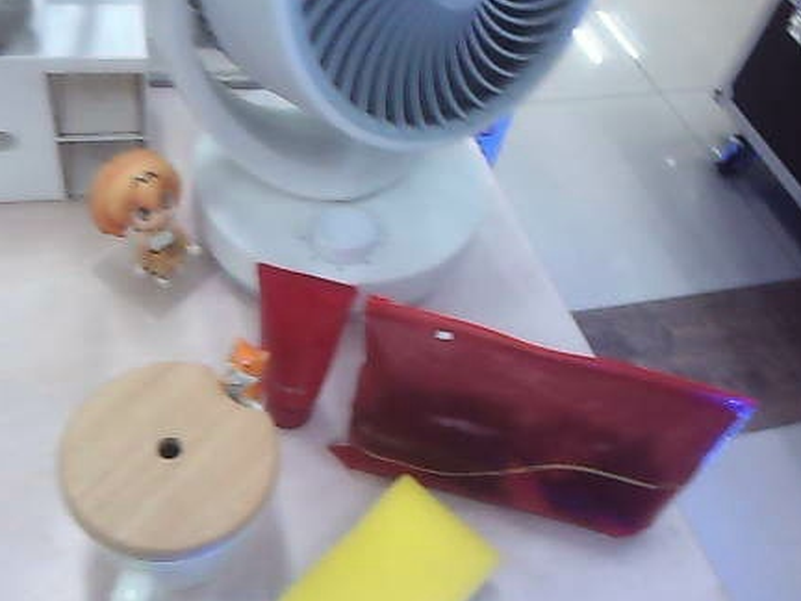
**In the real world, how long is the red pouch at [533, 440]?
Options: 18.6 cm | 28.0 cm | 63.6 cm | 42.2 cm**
18.6 cm

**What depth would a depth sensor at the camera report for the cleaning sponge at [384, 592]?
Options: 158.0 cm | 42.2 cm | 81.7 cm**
42.2 cm

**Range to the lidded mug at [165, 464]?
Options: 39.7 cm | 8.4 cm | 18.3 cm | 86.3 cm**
39.7 cm

